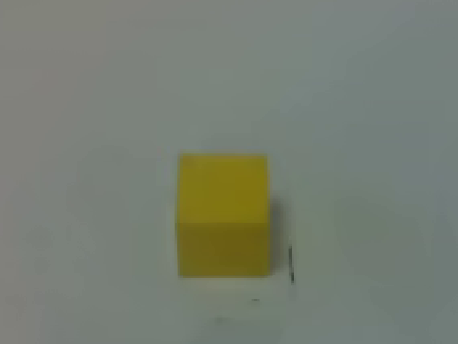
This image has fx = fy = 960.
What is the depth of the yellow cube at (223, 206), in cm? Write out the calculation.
Real size ≈ 5.4 cm
Edge pixels: (223, 155), (223, 275)
Size in pixels = 275 - 155 = 120 px
Distance from the camera = focal length · real size / size in pixels = 960 · 5.4 / 120 = 43.2 cm
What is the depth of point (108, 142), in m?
0.486
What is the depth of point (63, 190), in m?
0.465
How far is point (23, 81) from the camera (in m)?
0.510
